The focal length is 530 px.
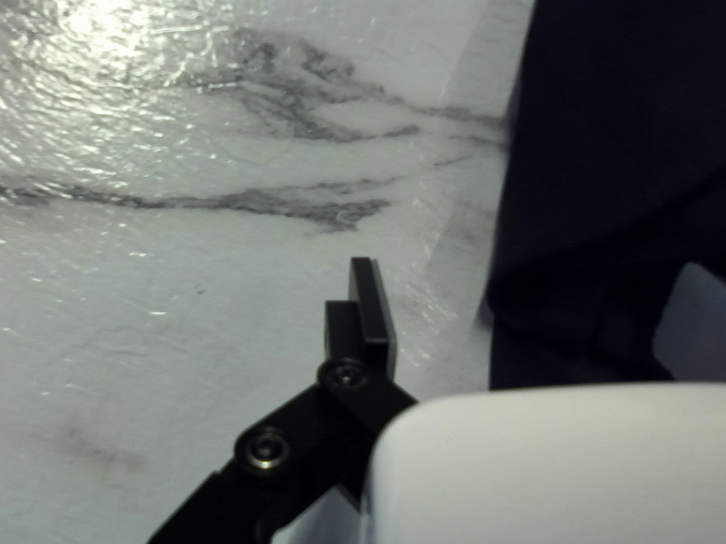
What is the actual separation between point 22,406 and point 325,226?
0.390 feet

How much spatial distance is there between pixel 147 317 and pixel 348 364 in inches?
3.77

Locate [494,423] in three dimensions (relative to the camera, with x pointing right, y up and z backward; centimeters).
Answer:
(1.8, -2.2, -7.8)

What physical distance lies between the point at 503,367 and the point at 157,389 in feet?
0.401

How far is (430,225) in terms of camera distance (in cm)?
19.8

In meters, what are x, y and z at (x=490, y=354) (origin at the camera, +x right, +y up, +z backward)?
(0.046, -0.030, -0.200)

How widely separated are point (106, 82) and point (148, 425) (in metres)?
0.119

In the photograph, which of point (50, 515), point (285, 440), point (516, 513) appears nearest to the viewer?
point (516, 513)

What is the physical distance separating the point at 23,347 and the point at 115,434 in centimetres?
4.2

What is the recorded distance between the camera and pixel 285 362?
184mm

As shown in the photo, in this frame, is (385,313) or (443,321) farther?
(443,321)

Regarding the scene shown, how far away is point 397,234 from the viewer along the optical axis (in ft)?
0.639

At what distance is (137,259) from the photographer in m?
0.175

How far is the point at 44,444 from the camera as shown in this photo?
165 mm

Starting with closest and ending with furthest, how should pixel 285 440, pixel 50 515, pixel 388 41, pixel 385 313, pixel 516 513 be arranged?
pixel 516 513, pixel 285 440, pixel 385 313, pixel 50 515, pixel 388 41

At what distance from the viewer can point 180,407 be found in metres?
0.175

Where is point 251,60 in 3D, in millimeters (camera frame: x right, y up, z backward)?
(-40, 76, -187)

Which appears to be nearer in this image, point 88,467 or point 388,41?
point 88,467

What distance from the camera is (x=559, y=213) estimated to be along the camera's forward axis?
0.584 ft

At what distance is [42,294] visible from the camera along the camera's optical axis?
16.7 cm

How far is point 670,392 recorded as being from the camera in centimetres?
8.7

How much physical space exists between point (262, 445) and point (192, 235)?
0.104m
